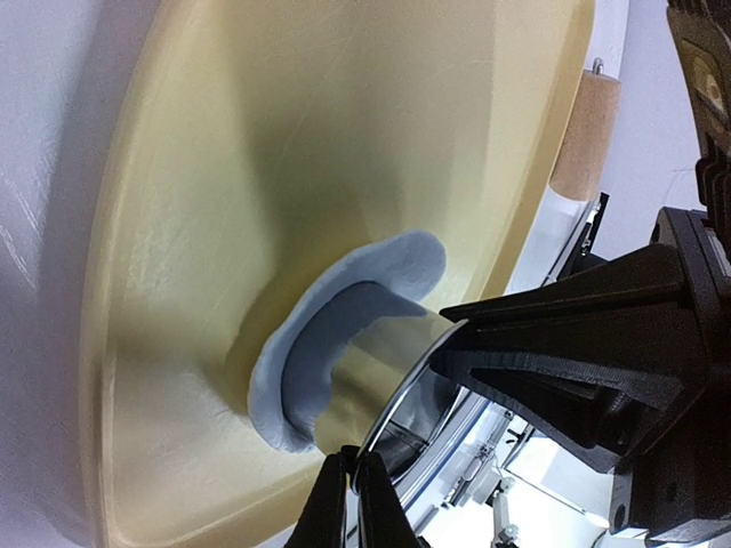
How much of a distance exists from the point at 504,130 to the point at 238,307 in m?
0.128

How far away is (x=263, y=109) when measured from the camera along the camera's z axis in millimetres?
61

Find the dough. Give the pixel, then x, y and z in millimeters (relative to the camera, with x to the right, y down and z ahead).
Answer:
(299, 343), at (-15, 20, 101)

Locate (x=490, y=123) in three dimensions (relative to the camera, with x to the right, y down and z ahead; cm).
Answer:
(5.1, -5.4, 13.4)

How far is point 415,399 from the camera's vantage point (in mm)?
120

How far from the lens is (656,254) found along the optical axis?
0.089 m

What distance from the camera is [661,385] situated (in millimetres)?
67

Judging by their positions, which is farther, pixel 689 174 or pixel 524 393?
pixel 689 174

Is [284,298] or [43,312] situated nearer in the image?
[43,312]

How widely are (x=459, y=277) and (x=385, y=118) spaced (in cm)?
11.1

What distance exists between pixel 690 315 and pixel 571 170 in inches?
8.39

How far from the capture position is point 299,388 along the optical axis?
10.1 cm

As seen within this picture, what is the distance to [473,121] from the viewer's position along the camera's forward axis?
12.3 centimetres

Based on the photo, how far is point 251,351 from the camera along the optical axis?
90 millimetres

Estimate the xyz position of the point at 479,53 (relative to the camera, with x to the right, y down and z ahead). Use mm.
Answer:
(39, -68, 107)

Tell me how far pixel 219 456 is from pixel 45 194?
0.284 feet

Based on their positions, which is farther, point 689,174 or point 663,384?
point 689,174

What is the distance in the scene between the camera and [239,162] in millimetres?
63
